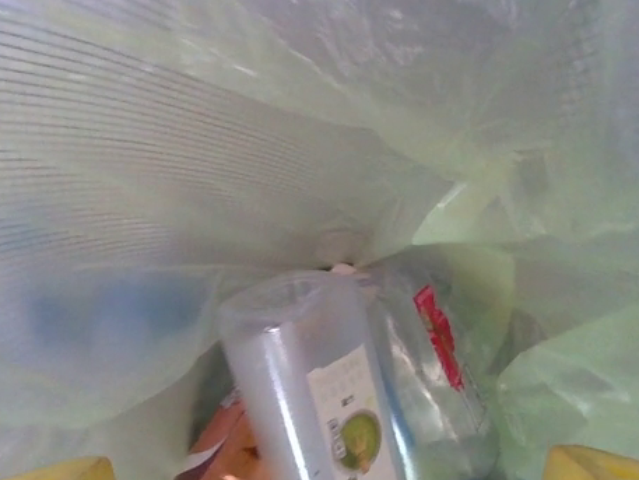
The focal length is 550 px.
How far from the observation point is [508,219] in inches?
5.99

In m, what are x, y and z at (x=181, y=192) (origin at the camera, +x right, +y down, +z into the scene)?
(-0.049, -0.017, 0.192)

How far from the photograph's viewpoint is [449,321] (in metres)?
0.301

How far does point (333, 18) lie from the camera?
0.370ft

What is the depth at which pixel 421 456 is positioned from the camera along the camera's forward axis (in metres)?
0.296

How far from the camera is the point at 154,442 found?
289 millimetres

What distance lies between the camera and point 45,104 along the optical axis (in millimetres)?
140

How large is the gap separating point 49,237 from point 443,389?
216 millimetres

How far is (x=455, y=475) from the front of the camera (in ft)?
0.947

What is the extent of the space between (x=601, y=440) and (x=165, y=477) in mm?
228

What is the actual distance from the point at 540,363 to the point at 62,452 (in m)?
0.187

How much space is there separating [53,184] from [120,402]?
98 mm

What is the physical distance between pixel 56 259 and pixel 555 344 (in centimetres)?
16.6

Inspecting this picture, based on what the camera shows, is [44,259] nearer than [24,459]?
Yes

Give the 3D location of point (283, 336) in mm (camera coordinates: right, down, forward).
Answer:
(-16, 42, 234)

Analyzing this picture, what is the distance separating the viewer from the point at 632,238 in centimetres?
11.8

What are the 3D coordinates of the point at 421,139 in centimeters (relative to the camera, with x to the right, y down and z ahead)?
(2.5, -2.4, 13.4)

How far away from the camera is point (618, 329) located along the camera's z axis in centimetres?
14.1

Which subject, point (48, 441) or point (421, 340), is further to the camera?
point (421, 340)

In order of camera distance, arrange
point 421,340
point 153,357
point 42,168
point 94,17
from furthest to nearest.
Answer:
point 421,340 > point 153,357 > point 42,168 > point 94,17

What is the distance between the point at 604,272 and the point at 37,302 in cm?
16.7

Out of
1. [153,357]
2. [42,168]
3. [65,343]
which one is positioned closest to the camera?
[42,168]
